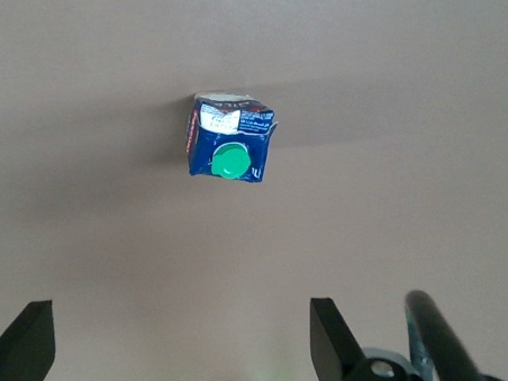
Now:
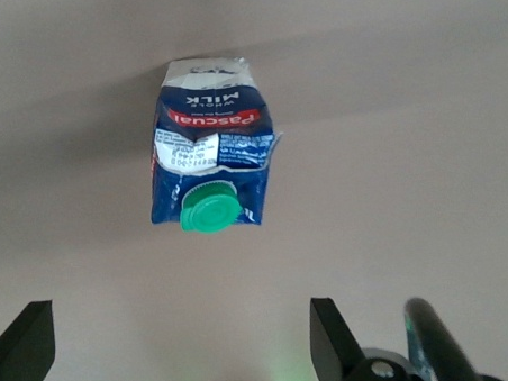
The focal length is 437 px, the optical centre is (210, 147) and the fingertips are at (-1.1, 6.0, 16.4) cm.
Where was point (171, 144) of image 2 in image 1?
[211, 113]
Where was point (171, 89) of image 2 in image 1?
[203, 98]
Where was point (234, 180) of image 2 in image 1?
[247, 143]
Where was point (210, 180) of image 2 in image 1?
[232, 141]
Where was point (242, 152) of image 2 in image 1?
[253, 122]
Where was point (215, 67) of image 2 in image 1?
[231, 93]
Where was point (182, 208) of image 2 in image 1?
[214, 157]
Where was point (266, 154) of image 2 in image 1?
[269, 125]
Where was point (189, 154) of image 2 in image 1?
[222, 120]
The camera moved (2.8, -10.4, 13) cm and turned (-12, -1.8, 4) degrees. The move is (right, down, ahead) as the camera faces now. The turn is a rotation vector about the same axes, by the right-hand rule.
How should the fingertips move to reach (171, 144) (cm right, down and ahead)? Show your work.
Match in image 1: (211, 113)
Lens distortion: small
Corrected for the turn = (211, 113) rotated by (12, 1.8, -4) degrees = (219, 18)
Parallax in y = 18 − 144 = -126 px
Pixels from centre = 18 − 147 = -129 px
Depth = (focal length × move down − pixels from centre × move ahead) ÷ parallax = (437 × (-10.4) − (-129) × 13) ÷ (-126) = (-4544.8 − (-1677)) ÷ (-126) = -2867.8 ÷ (-126) = 22.8 cm
Right of the camera = (x − centre x) × depth ÷ focal length = (171 − 210) × 22.8 ÷ 437 = -2.0 cm
Down from the camera = (y − centre y) × depth ÷ focal length = (144 − 147) × 22.8 ÷ 437 = -0.2 cm
From the fingertips = (right, down, depth) − fingertips = (-2.0, -0.2, 22.8) − (-1.1, 6.0, 16.4) = (-0.9, -6.2, 6.4) cm
Would the fingertips close on that exact spot? no
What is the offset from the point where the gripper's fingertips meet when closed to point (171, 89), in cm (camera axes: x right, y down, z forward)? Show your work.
Match in image 1: (203, 98)
Lens distortion: small
Corrected for the turn = (203, 98) rotated by (12, 1.8, -4) degrees = (210, 2)
Parallax in y = 2 − 89 = -87 px
Pixels from centre = 2 − 147 = -145 px
Depth = (focal length × move down − pixels from centre × move ahead) ÷ parallax = (437 × (-10.4) − (-145) × 13) ÷ (-87) = (-4544.8 − (-1885)) ÷ (-87) = -2659.8 ÷ (-87) = 30.6 cm
Right of the camera = (x − centre x) × depth ÷ focal length = (171 − 210) × 30.6 ÷ 437 = -2.7 cm
Down from the camera = (y − centre y) × depth ÷ focal length = (89 − 147) × 30.6 ÷ 437 = -4.1 cm
From the fingertips = (right, down, depth) − fingertips = (-2.7, -4.1, 30.6) − (-1.1, 6.0, 16.4) = (-1.6, -10.1, 14.2) cm
Would the fingertips close on that exact spot? no
